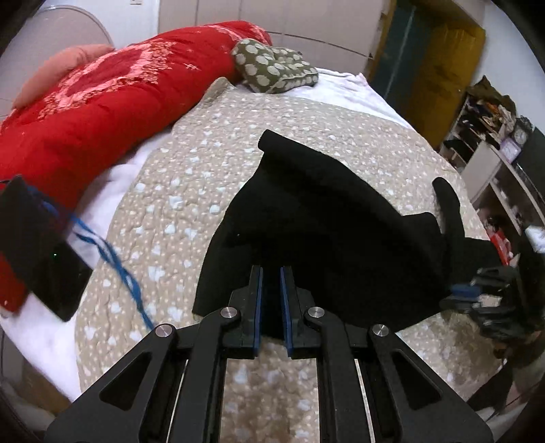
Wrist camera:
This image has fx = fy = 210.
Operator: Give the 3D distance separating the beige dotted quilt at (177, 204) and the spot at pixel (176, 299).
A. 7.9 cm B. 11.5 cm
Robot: B. 11.5 cm
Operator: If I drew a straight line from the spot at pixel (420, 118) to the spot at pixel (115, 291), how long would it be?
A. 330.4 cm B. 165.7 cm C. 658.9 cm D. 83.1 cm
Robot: A. 330.4 cm
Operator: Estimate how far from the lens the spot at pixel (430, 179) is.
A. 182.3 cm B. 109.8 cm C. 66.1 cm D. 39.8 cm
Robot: D. 39.8 cm
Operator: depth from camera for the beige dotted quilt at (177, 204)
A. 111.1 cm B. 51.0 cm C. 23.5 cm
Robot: C. 23.5 cm
